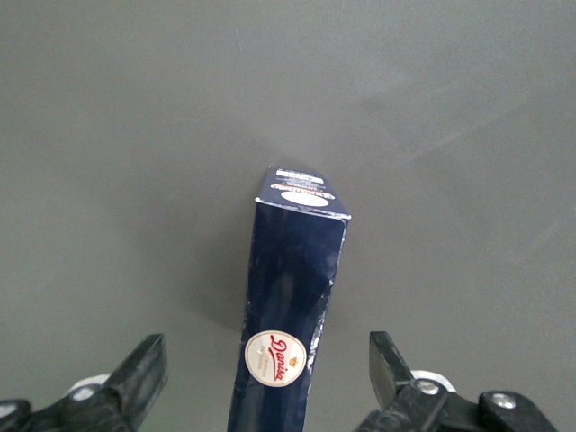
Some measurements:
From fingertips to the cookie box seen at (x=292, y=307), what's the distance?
~18 millimeters
